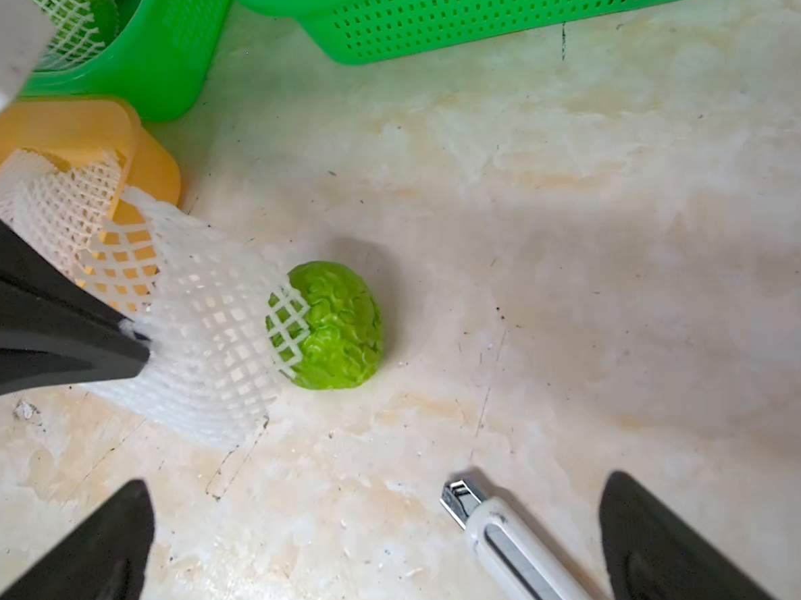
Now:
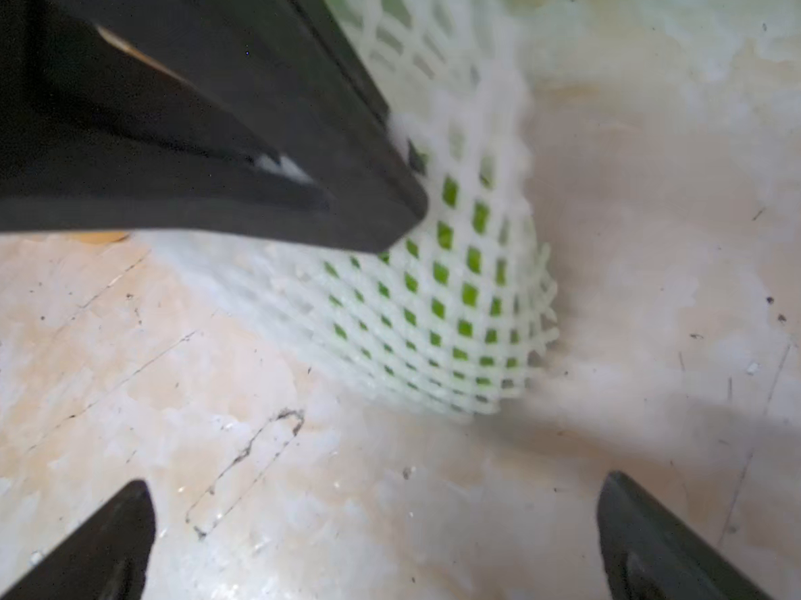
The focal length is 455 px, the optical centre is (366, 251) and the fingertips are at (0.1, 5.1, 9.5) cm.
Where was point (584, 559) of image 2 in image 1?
[420, 456]
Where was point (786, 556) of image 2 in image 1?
[502, 432]
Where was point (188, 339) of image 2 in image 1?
[182, 386]
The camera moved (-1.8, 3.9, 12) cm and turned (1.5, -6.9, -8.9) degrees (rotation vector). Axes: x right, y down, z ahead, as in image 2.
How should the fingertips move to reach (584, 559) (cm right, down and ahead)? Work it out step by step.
In image 1: (420, 456)
Lens distortion: small
With the camera's turn undone = (420, 456) rotated by (-1.5, 6.9, 8.9) degrees = (443, 485)
Shift in x = 443 - 584 = -141 px
Pixels from centre = 443 - 366 = 77 px
Depth = (focal length * move right - pixels from centre * move ahead) / shift = (455 * (-1.8) - 77 * 12) / (-141) = (-819 - 924) / (-141) = -1743 / (-141) = 12.4 cm
Right of the camera: about 5.9 cm
Down from the camera: about 7.9 cm
Offset = (right, down, depth) - fingertips = (5.9, 7.9, 12.4) - (0.1, 5.1, 9.5) = (5.8, 2.8, 2.9) cm
Would the fingertips close on that exact spot? no
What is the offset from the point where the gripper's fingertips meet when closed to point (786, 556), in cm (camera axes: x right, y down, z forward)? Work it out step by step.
In image 1: (502, 432)
Lens distortion: small
With the camera's turn undone = (502, 432) rotated by (-1.5, 6.9, 8.9) degrees = (533, 478)
Shift in x = 533 - 786 = -253 px
Pixels from centre = 533 - 366 = 167 px
Depth = (focal length * move right - pixels from centre * move ahead) / shift = (455 * (-1.8) - 167 * 12) / (-253) = (-819 - 2004) / (-253) = -2823 / (-253) = 11.2 cm
Right of the camera: about 10.4 cm
Down from the camera: about 7.1 cm
Offset = (right, down, depth) - fingertips = (10.4, 7.1, 11.2) - (0.1, 5.1, 9.5) = (10.3, 2.0, 1.7) cm
Would the fingertips close on that exact spot? no
